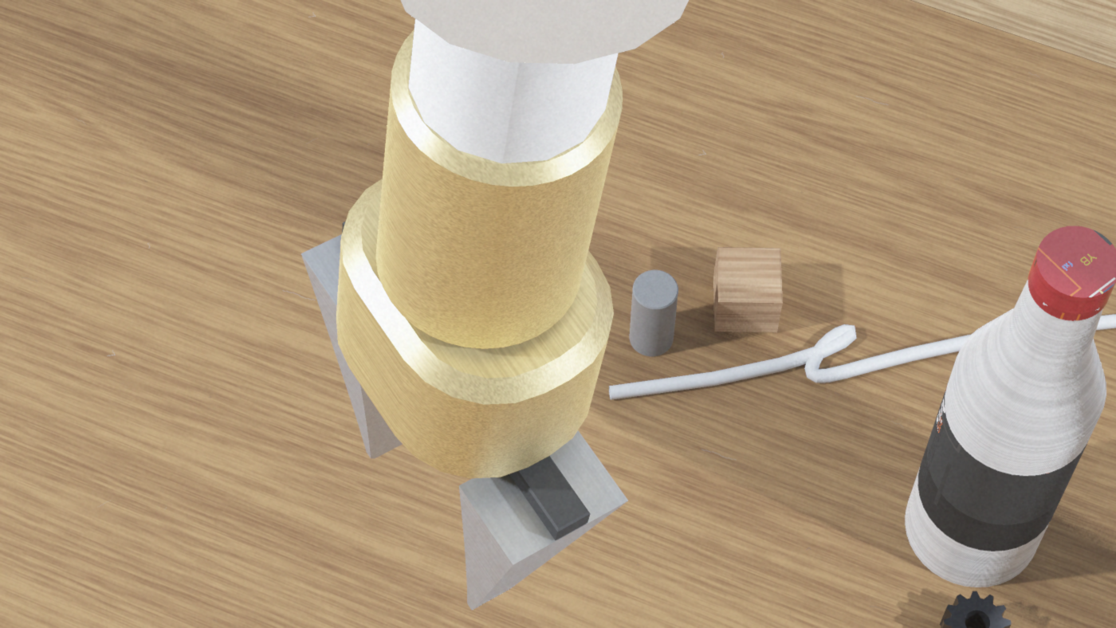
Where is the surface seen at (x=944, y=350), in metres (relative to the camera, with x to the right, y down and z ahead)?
(0.179, 0.017, 1.052)

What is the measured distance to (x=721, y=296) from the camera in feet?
3.404

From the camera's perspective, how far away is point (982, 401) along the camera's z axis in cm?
87.7

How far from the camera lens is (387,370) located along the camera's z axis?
0.524 meters

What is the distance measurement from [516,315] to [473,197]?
48 mm

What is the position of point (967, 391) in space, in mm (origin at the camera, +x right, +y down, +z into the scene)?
(160, 30, 884)

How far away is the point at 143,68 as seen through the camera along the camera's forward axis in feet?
3.719

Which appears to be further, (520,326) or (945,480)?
(945,480)

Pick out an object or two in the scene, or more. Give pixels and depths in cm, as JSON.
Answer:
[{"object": "cylinder", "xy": [653, 312], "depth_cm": 101.8}]

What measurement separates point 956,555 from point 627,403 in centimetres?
16.7

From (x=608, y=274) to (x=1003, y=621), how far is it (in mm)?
248

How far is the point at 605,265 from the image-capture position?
3.540ft

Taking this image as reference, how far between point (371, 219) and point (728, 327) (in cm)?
55.0

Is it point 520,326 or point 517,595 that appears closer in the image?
point 520,326

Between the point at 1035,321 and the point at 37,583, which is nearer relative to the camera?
the point at 1035,321

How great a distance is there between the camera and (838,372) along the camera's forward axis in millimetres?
1045

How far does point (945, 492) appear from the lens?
0.943 metres

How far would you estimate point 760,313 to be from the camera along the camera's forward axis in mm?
1046
